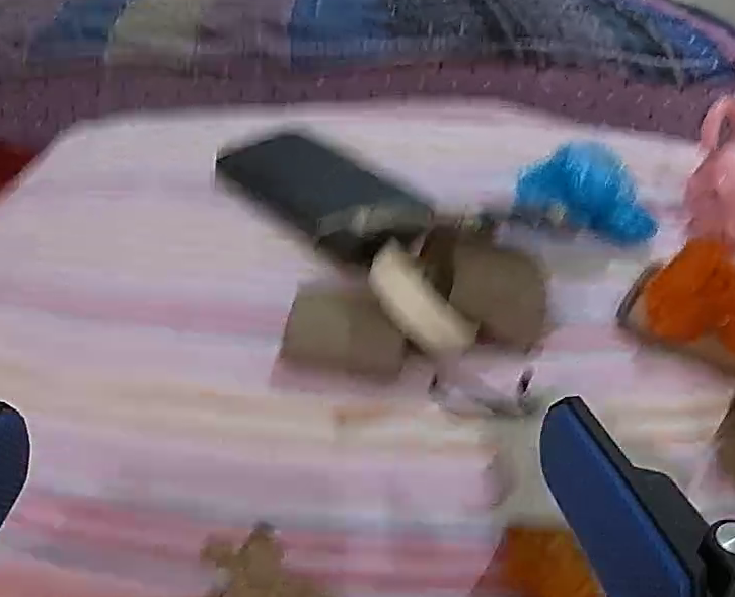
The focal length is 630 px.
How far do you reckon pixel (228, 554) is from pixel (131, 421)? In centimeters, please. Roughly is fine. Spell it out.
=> Eight centimetres.
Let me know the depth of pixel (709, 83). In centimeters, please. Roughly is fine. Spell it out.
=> Eighty-eight centimetres.
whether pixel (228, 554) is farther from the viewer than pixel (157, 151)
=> Nope.
